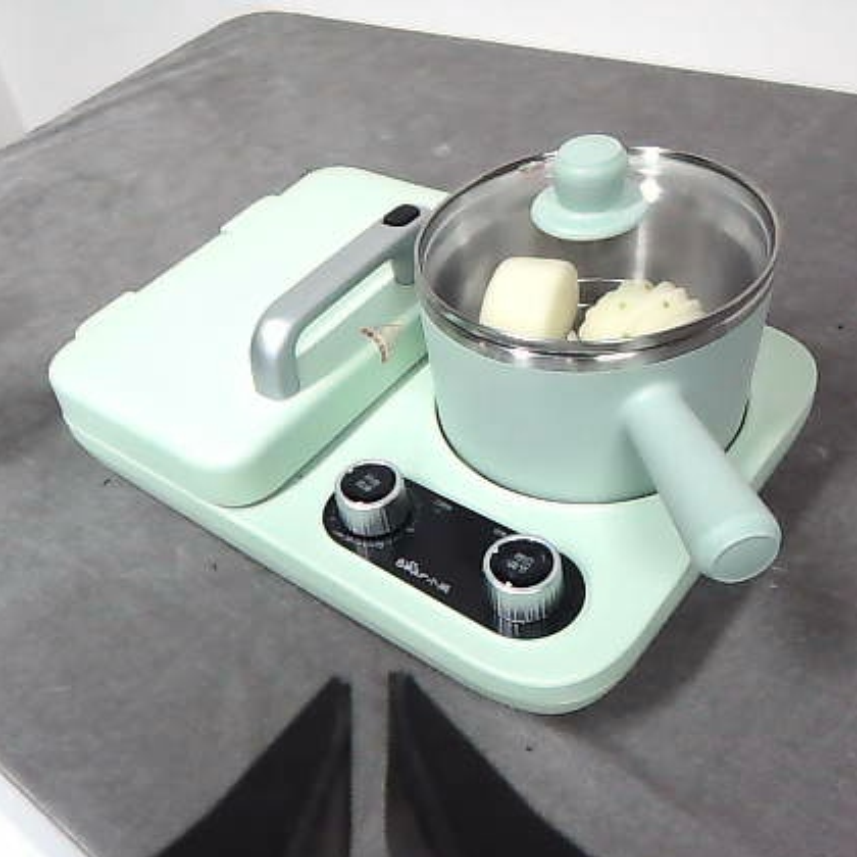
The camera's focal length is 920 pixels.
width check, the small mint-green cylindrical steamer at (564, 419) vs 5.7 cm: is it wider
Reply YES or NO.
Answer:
YES.
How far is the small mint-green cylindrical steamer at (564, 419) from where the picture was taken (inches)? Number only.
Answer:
15.2
